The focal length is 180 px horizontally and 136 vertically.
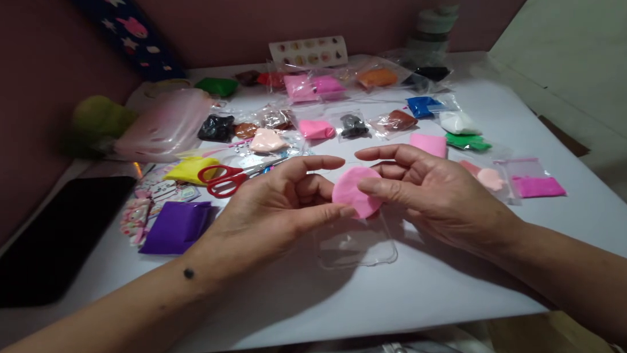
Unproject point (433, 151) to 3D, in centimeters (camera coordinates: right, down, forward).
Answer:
(14.3, -3.9, 19.9)

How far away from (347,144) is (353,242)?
0.172 meters

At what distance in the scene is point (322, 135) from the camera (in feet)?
0.863

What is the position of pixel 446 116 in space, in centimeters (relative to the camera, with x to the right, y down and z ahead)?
(19.8, -11.9, 24.8)

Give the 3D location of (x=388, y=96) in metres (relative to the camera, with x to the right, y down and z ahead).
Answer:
(0.137, -0.192, 0.316)

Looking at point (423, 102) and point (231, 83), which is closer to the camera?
point (423, 102)

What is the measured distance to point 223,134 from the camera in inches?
11.38

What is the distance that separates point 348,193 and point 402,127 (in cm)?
19.3

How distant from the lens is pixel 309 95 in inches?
12.50

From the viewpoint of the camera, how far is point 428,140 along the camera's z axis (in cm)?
21.6

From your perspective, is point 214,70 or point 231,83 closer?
point 231,83

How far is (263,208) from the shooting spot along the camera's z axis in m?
0.117

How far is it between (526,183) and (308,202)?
0.855 ft

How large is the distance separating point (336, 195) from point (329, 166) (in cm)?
3.5

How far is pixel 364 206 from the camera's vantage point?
0.464 feet

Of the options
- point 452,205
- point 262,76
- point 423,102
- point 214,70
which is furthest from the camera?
point 214,70

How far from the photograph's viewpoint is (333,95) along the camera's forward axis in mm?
322

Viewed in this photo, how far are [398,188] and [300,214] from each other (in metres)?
0.068

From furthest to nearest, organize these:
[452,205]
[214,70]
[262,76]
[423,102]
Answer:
[214,70] → [262,76] → [423,102] → [452,205]

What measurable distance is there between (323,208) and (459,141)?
9.17 inches

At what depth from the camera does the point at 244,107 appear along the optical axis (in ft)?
1.136

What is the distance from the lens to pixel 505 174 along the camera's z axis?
0.186m
